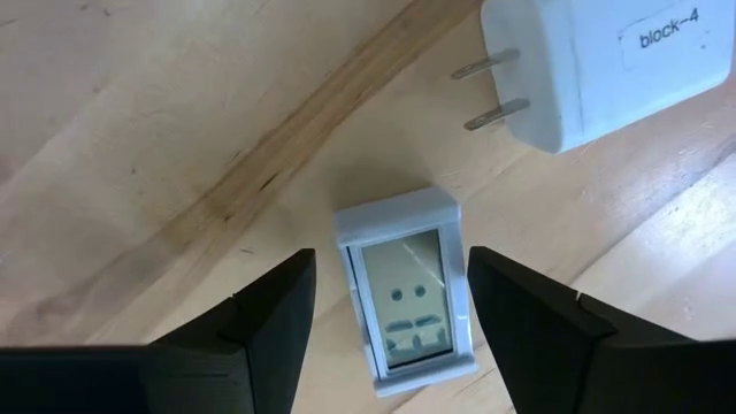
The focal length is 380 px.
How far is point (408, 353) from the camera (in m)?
0.116
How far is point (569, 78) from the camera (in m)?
0.081
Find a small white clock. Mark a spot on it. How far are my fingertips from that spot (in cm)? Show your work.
Where the fingertips would meet: at (402, 269), depth ~ 10.9 cm
Small white clock: at (399, 242), depth ~ 10.1 cm
Forward = object depth - fingertip depth = 10.1 - 10.9 = -0.8 cm
Right of the fingertips ~ -0.1 cm
Down from the fingertips ~ -0.9 cm
Total distance = sqrt(forward**2 + right**2 + down**2) = sqrt((-0.8)**2 + (-0.1)**2 + (-0.9)**2) = 1.2 cm
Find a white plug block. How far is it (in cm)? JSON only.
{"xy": [596, 62], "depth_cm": 8.1}
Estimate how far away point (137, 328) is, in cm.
11.6
